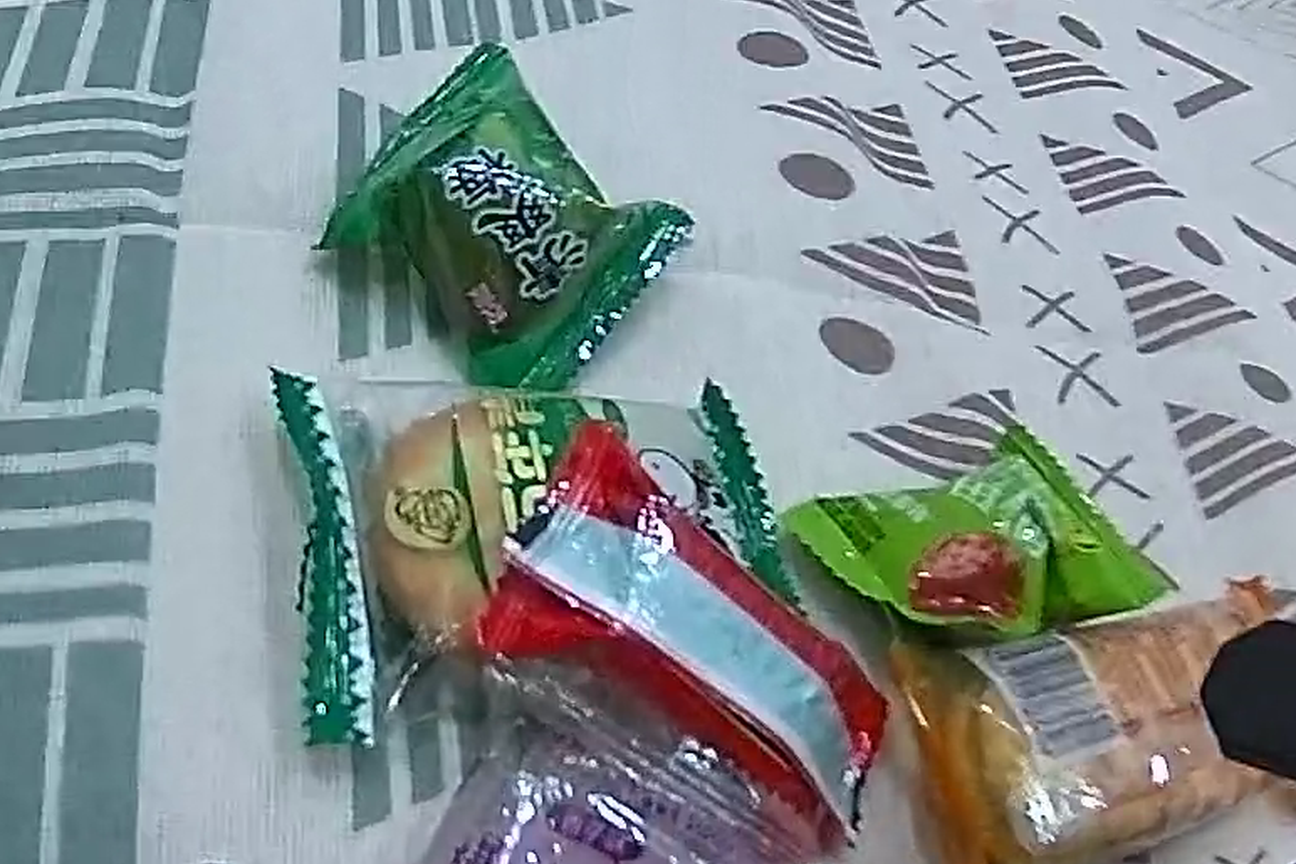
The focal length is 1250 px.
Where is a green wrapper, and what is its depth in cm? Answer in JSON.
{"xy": [480, 197], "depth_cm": 20.3}
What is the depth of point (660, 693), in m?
0.165
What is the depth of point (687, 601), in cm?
16.4
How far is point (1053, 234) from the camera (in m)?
0.282
